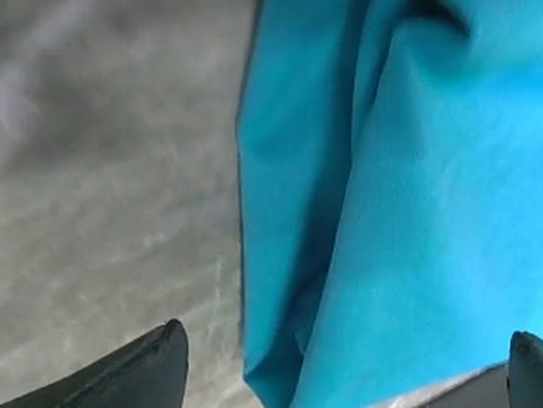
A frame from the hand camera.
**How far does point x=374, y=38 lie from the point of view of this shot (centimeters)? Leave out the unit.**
15.9

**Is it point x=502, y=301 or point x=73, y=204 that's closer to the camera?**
point x=73, y=204

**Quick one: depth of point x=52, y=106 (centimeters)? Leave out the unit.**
16.3

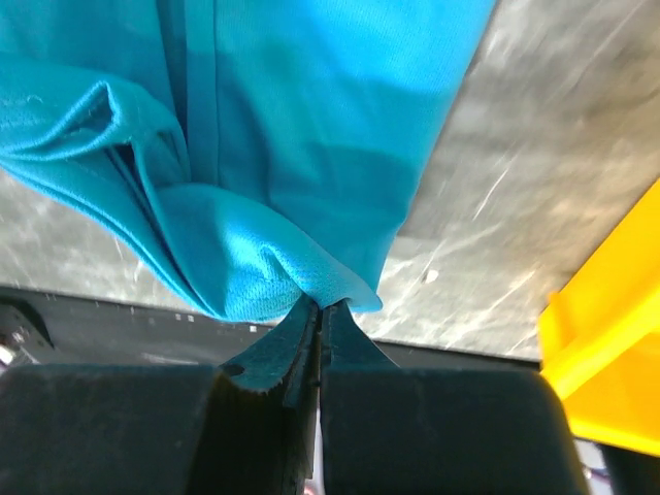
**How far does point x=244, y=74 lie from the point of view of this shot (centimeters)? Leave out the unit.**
17.2

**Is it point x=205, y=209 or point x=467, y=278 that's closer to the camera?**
point x=205, y=209

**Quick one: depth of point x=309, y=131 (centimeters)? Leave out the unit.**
18.3

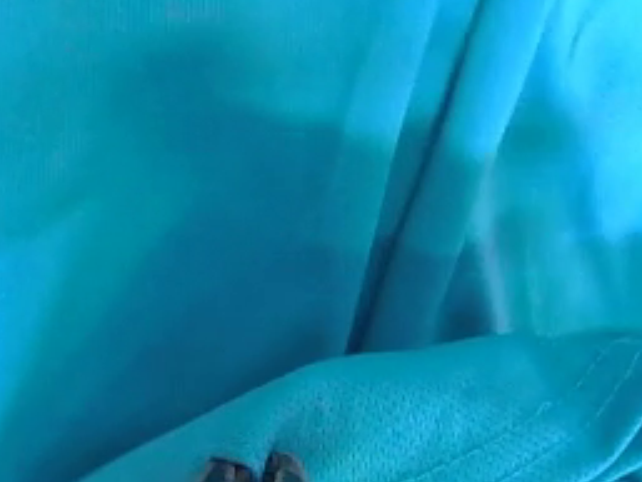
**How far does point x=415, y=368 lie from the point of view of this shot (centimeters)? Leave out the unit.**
17.4

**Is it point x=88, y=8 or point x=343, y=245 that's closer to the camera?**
point x=88, y=8

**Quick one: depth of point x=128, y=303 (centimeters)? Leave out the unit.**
21.0

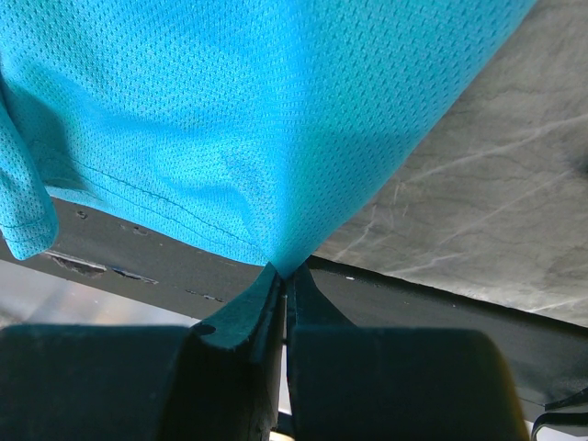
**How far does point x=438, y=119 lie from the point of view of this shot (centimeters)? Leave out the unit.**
7.9

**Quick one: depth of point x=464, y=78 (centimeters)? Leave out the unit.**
6.9

